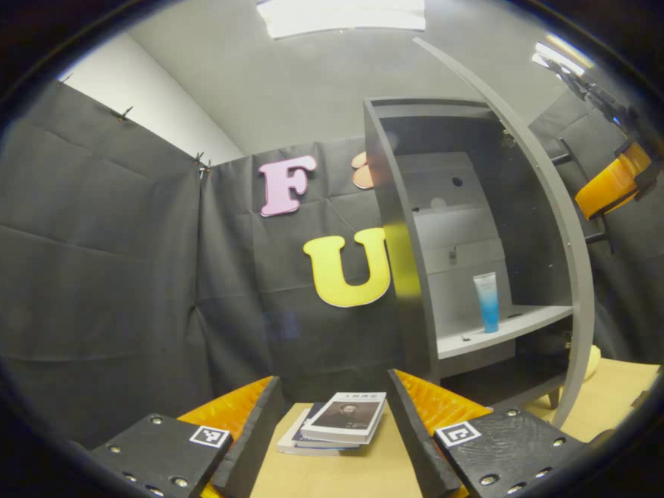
Measured from the camera, the spot at pixel <521, 350> is 55.6 centimetres away.
Measured from the camera, the spot at pixel <205, 218> is 107.7 centimetres away.
Measured from the camera, the spot at pixel <220, 191> is 116.2 centimetres away.
Measured from the camera, the spot at pixel <273, 229> is 109.2 centimetres away.
Measured from the camera, the spot at pixel <293, 271> is 101.8 centimetres away.
Measured from the camera, the spot at pixel <215, 131> is 211.6 centimetres away.
